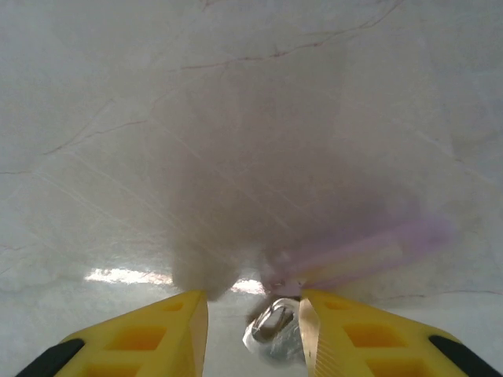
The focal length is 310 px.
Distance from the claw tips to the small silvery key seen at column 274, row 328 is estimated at 0.5 in.
